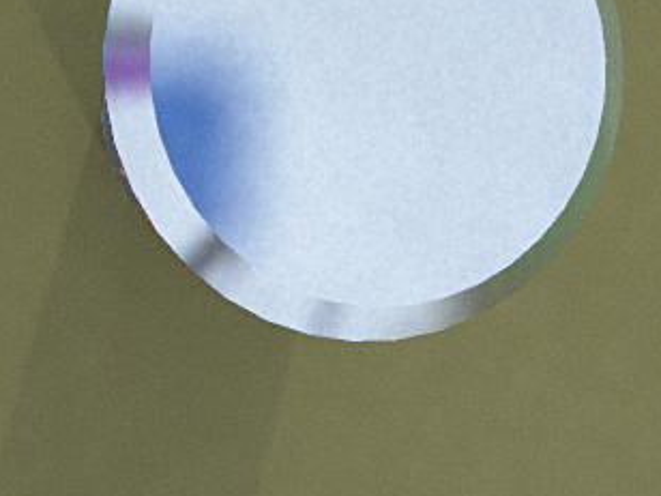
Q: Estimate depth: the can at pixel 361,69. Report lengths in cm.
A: 10.2 cm
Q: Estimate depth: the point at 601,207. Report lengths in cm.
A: 25.3 cm
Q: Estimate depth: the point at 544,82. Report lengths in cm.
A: 10.6 cm
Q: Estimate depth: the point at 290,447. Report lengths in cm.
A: 24.2 cm
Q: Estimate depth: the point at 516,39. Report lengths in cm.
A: 10.5 cm
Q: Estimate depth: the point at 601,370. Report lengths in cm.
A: 25.6 cm
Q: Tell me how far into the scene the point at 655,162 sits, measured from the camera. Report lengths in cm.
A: 25.5 cm
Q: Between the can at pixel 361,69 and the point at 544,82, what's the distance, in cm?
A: 1.9 cm
